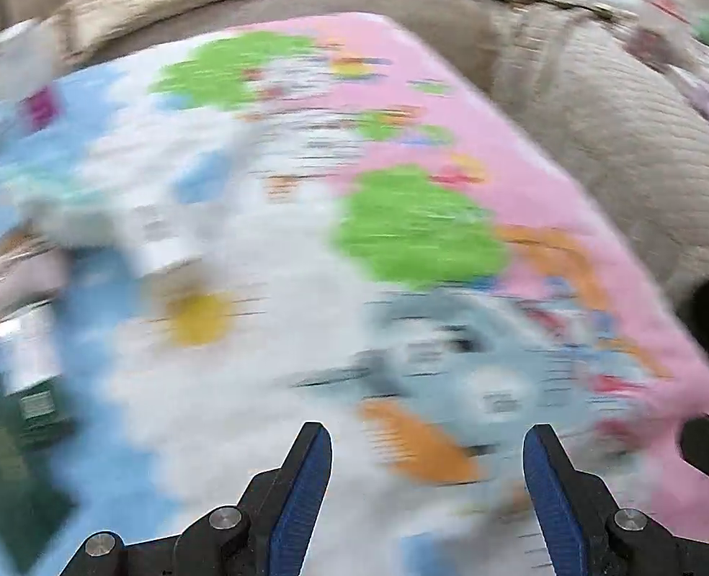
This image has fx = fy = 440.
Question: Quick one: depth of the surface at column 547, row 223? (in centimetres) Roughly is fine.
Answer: 26

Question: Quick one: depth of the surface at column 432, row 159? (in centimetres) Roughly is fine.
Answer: 28

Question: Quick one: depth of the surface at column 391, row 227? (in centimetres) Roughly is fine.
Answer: 24

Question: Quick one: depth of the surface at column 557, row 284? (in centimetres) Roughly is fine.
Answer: 23

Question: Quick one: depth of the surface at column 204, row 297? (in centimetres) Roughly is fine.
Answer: 21

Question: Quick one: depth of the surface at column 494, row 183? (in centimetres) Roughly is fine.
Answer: 27

